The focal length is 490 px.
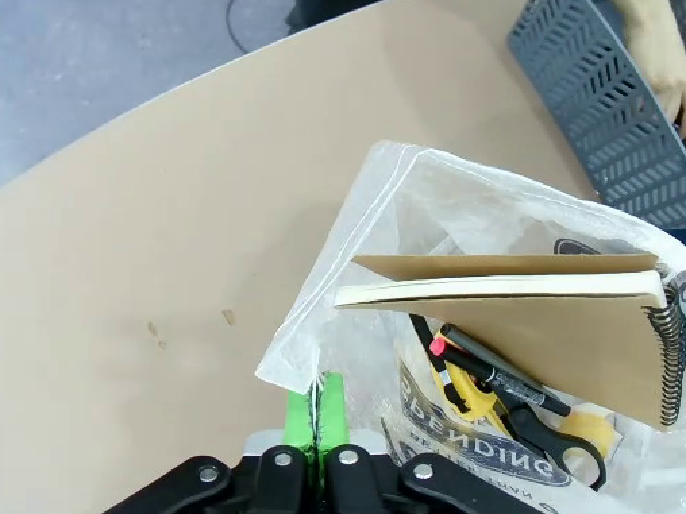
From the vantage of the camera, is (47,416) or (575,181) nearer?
(47,416)

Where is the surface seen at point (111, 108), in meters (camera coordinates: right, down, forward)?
(-0.688, -0.448, 1.307)

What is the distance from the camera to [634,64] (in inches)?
10.77

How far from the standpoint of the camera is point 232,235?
14.35 inches

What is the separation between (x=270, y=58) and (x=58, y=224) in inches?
8.88

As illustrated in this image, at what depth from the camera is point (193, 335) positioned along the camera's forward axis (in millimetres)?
347

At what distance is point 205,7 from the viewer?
139.9cm

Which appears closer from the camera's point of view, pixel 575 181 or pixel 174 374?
pixel 174 374

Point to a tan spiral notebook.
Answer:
[531,319]

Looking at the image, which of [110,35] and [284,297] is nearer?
[284,297]

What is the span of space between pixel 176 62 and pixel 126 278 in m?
1.226

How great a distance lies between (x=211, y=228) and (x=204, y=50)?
1223mm

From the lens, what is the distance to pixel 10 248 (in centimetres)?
33.5

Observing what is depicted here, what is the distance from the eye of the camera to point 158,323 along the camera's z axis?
1.130ft

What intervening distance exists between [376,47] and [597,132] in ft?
0.670

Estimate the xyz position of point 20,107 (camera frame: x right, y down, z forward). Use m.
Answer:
(-1.023, -0.485, 1.278)

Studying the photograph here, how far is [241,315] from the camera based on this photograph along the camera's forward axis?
1.164 ft

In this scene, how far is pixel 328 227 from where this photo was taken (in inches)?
14.81
